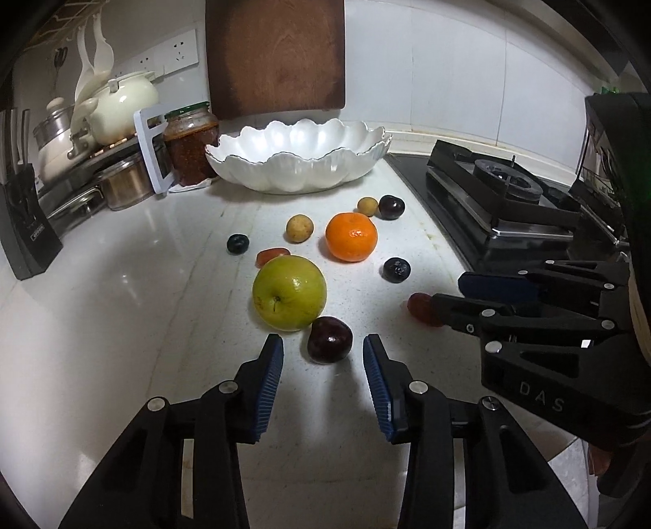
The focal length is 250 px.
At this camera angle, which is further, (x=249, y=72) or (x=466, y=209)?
(x=249, y=72)

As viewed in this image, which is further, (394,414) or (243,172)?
(243,172)

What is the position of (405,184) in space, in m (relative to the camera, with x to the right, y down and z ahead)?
(0.124, -0.138, 0.343)

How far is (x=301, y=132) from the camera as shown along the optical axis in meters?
0.442

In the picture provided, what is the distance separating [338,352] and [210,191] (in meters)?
0.337

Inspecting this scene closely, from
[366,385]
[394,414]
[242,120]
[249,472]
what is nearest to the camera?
[394,414]

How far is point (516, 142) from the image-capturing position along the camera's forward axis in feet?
1.476

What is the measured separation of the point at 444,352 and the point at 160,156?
19.44 inches

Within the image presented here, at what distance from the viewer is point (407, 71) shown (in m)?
0.368

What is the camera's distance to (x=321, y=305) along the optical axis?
6.06 inches

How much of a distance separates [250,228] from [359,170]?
153mm

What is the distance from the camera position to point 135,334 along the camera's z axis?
164 mm

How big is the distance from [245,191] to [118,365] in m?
0.284

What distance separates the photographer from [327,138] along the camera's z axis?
438 mm

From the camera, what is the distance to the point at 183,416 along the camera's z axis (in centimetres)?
6.0

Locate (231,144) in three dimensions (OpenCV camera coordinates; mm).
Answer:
(-160, -231, 374)

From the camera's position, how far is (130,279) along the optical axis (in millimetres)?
214

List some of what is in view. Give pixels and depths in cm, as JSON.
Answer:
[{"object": "dark glossy round cherry", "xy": [330, 340], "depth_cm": 14.0}, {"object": "large yellow-green apple", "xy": [290, 298], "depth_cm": 14.2}, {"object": "white stone countertop", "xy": [122, 326], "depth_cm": 16.9}]
